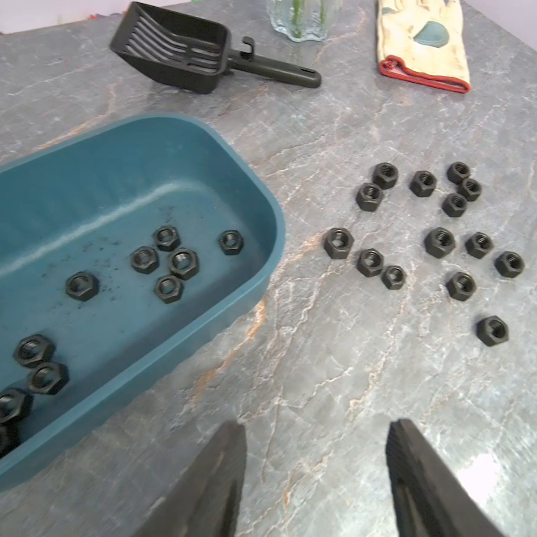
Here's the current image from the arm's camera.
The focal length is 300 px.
Input: i need the depth for the black slotted scoop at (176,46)
In cm, please. Format: JSON
Output: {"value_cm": 37.0}
Input: Sideways and up-down adjustment to point the claw at the black slotted scoop? In cm, please. Format: JSON Positive means right and down.
Output: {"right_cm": -16.6, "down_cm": -14.4}
